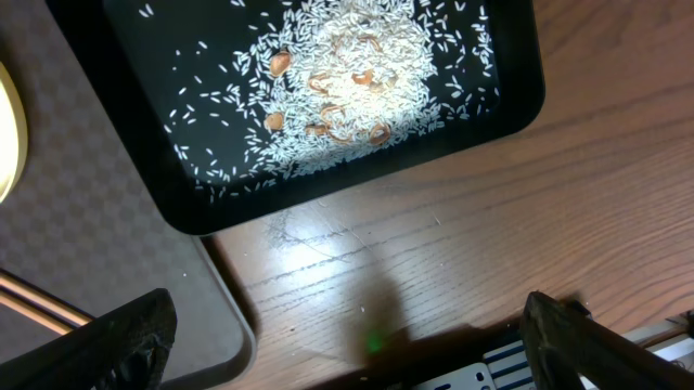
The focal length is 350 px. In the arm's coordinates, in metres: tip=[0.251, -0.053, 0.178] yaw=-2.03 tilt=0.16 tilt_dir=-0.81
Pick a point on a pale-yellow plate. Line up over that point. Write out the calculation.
Pale-yellow plate: pixel (17, 150)
Spot straight below the gripper: (332, 174)
Gap right in the image ≈ -0.232 m
Gap up in the image ≈ 0.020 m
Image right, in the arm's axes = (cos(yaw), sin(yaw)) = (cos(-2.03), sin(-2.03)) = (-0.443, -0.896)
Image up, in the arm's axes = (-sin(yaw), cos(yaw)) = (0.896, -0.443)
Move = gap right × image right + gap up × image up = -0.232 × (-0.443, -0.896) + 0.020 × (0.896, -0.443) = (0.121, 0.199) m
Goal = tip + move = (0.251, -0.053) + (0.121, 0.199) = (0.372, 0.146) m
Distance to move = √(0.121² + 0.199²) = 0.233 m
Already lined up (within 0.02 m)? 0.233 ≥ 0.02, so no
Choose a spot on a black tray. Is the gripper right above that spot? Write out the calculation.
Black tray: pixel (114, 68)
Spot straight below the gripper: (332, 174)
Gap right in the image ≈ -0.147 m
Gap up in the image ≈ 0.077 m
Image right, in the arm's axes = (cos(yaw), sin(yaw)) = (cos(-2.03), sin(-2.03)) = (-0.443, -0.896)
Image up, in the arm's axes = (-sin(yaw), cos(yaw)) = (0.896, -0.443)
Move = gap right × image right + gap up × image up = -0.147 × (-0.443, -0.896) + 0.077 × (0.896, -0.443) = (0.134, 0.098) m
Goal = tip + move = (0.251, -0.053) + (0.134, 0.098) = (0.385, 0.045) m
Distance to move = √(0.134² + 0.098²) = 0.166 m
Lined up (within 0.02 m)? 0.166 ≥ 0.02, so no
